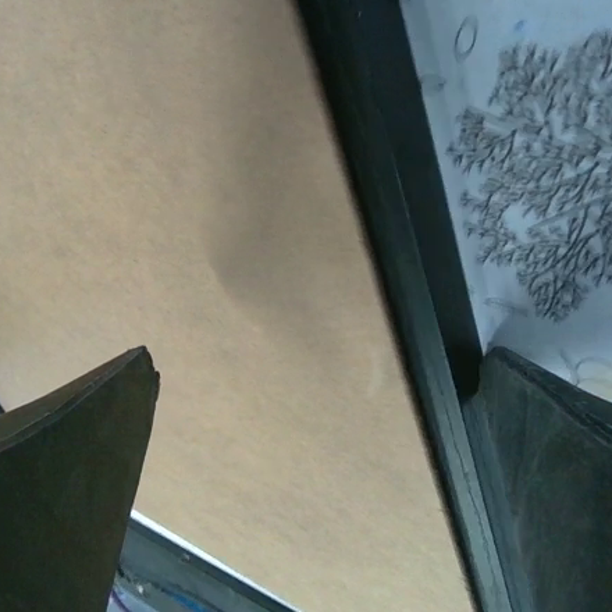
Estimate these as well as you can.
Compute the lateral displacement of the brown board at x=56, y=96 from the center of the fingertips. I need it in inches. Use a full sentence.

Measured left/right from the fingertips, the brown board sits 3.2in to the left.

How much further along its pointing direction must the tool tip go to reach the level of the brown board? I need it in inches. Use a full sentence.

Along the tool axis, the brown board sits beyond the tool tip by 3.1in.

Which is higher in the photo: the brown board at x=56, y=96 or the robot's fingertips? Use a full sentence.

In the photo, the brown board at x=56, y=96 appears higher than the robot's fingertips.

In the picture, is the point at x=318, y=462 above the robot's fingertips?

No.

